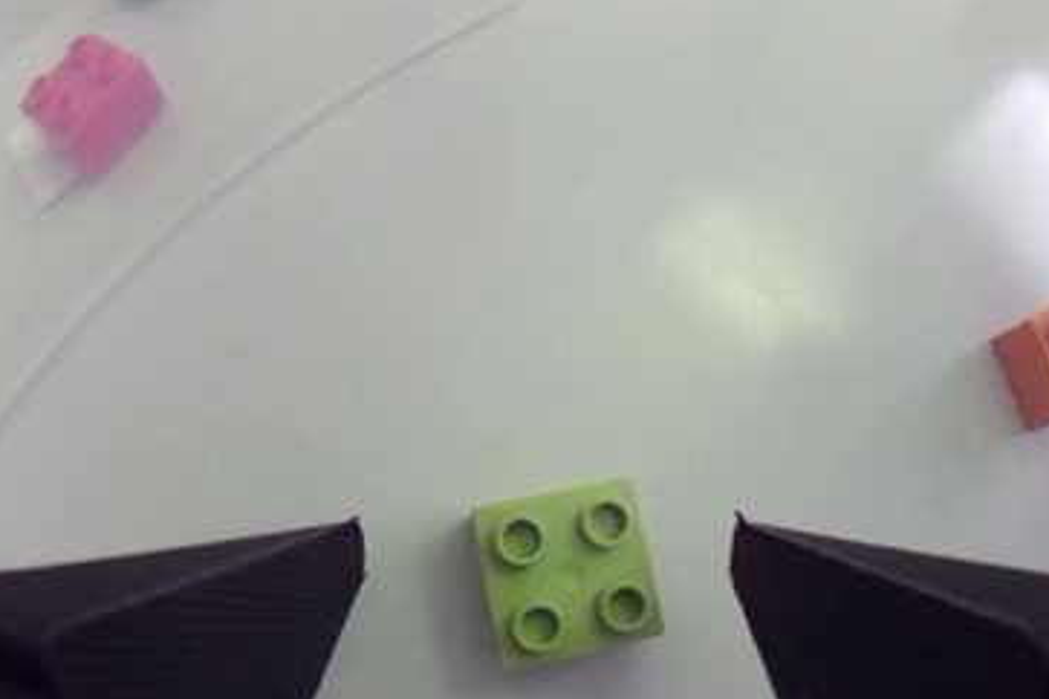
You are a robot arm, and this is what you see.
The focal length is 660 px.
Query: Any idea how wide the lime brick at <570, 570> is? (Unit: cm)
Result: 3.2cm, roughly.
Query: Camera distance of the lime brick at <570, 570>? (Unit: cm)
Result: 11.6cm or so.
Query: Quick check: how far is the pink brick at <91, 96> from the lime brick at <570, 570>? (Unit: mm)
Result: Somewhere around 167mm.
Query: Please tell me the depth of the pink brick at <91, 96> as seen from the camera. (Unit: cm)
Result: Close to 13.3cm.
